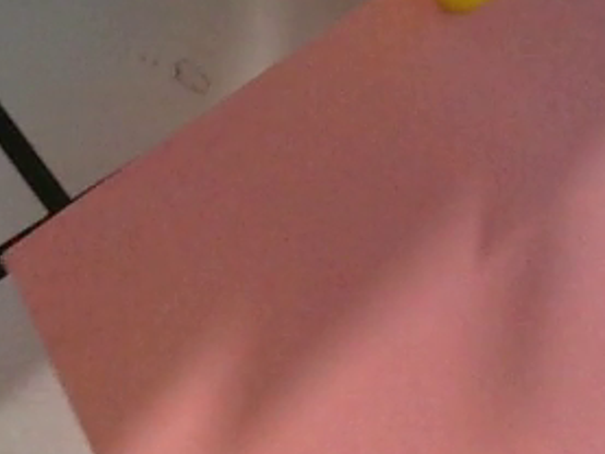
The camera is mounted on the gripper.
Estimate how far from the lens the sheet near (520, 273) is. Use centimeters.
~13.6 centimeters.

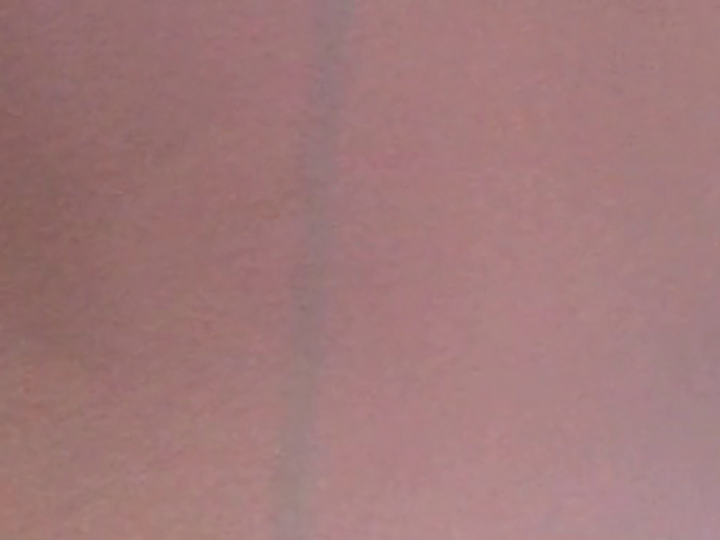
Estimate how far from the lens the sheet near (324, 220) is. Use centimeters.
~9.8 centimeters.

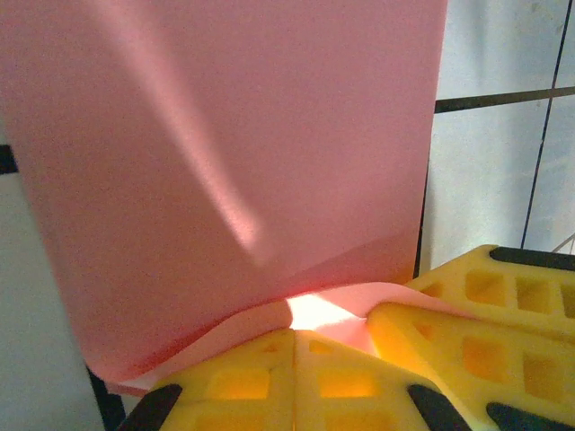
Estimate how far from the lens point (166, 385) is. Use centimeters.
~6.4 centimeters.

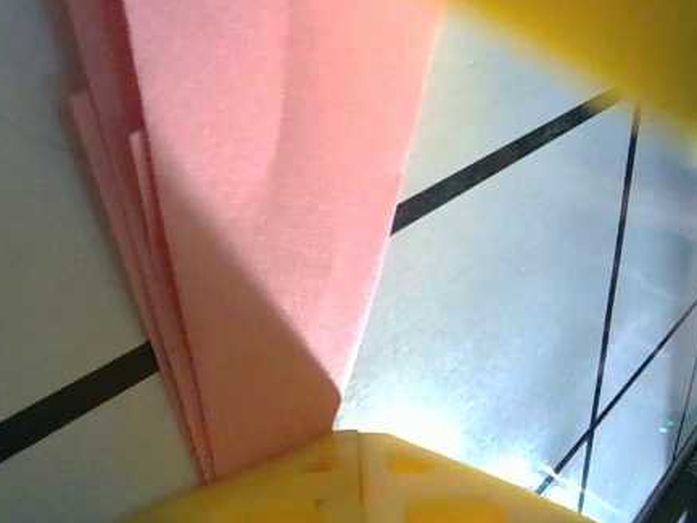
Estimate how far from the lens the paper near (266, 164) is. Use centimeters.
~6.5 centimeters.

